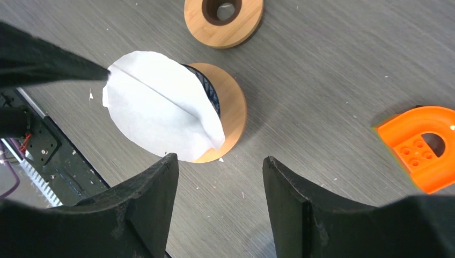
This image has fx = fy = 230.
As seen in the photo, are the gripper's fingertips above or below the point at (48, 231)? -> above
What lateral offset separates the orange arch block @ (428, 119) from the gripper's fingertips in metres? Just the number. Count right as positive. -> +0.245
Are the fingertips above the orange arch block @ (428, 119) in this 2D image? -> no
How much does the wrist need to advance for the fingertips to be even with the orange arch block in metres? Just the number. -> 0.102
